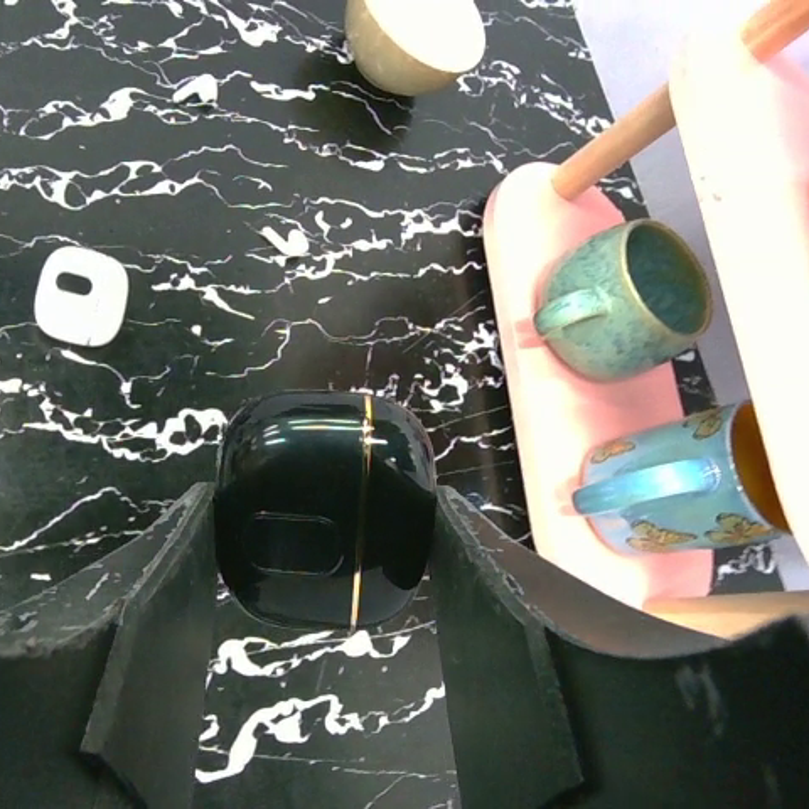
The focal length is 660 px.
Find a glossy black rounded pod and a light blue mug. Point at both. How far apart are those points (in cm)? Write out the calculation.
Glossy black rounded pod: pixel (322, 504), depth ≈ 12.6 cm
Light blue mug: pixel (686, 484), depth ≈ 36.8 cm
Gap across the image ≈ 20.2 cm
Depth gap = 36.8 − 12.6 = 24.2 cm
Total distance = √(gap across the image² + depth gap²) = √(20.2² + 24.2²) = 31.5 cm
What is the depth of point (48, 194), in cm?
38.0
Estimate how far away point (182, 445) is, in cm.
37.5
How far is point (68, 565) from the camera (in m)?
0.33
